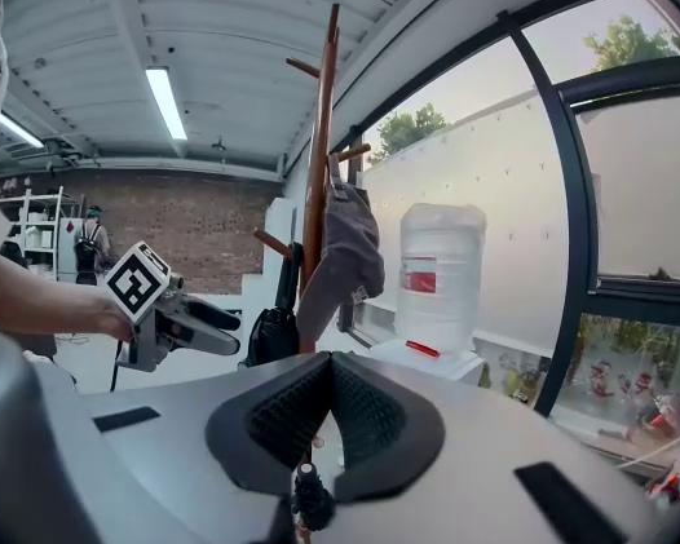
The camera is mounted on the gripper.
- Please identify which of the spot at (480,156) and the spot at (238,224) is nearest the camera.
- Should be the spot at (480,156).
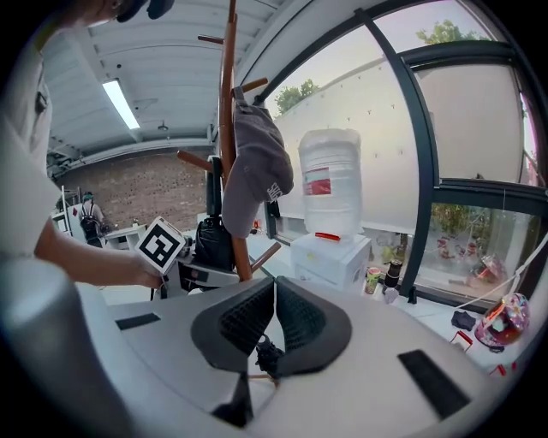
- Please identify which of the spot at (271,264) and the spot at (389,257) is nearest the camera.
- Should be the spot at (389,257).
